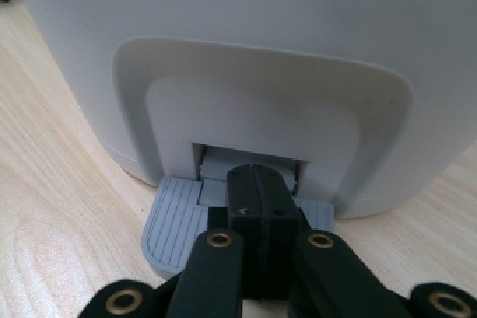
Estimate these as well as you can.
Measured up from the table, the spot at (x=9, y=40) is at 0.0 cm.
